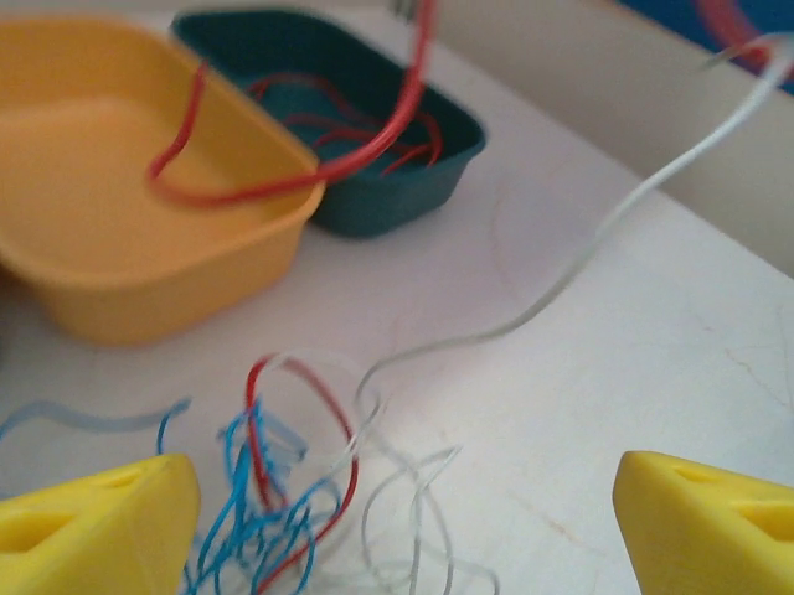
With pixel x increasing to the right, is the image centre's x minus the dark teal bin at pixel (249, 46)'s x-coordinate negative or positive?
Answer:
Positive.
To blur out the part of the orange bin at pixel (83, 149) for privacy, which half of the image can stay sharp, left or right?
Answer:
Right.
